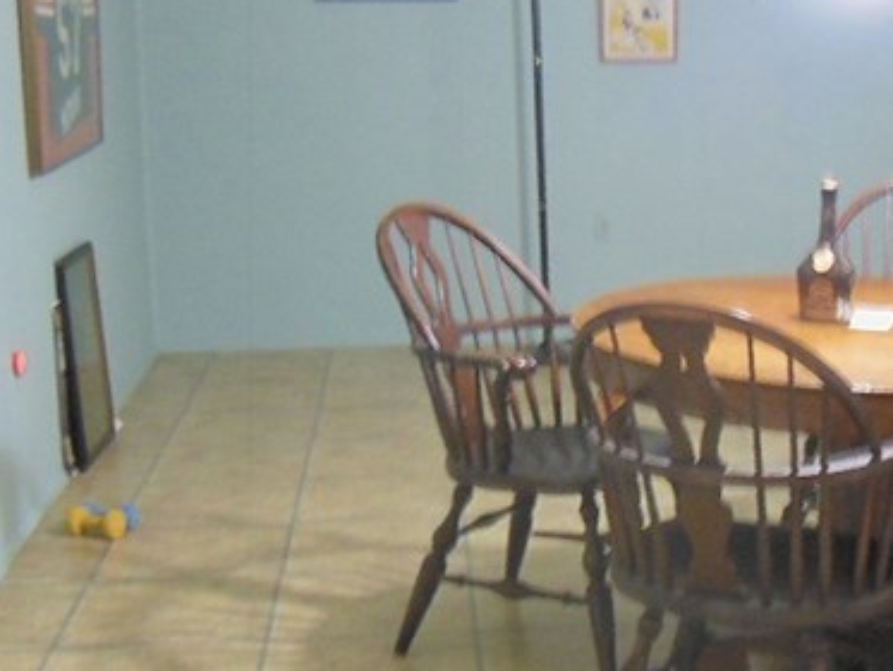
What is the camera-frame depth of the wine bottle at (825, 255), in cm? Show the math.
Edge pixels: (826, 177), (826, 321)
True size parallel to the image plane ≈ 30.3 cm
Size in pixels = 321 − 177 = 144 px
Focal length ≈ 1770 px
Depth = focal length × true size ÷ size in pixels = 1770 × 30.3 ÷ 144 = 372.4 cm
